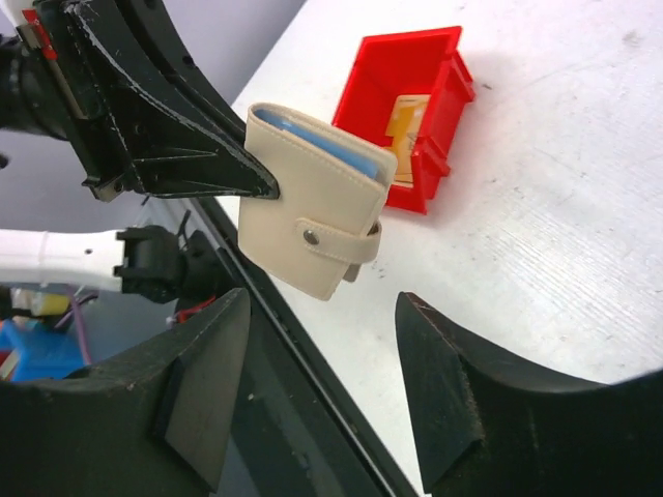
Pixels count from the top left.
Question: which one closer to camera, pixel (411, 471) or pixel (96, 320)?
a: pixel (96, 320)
b: pixel (411, 471)
Answer: b

Question: How far is pixel (507, 216) from me, looking through this camera?
a: 0.215 metres
b: 0.393 metres
Answer: b

Question: Of the two, pixel (521, 133) and pixel (272, 364), which is closest to the camera?
a: pixel (272, 364)
b: pixel (521, 133)
Answer: b

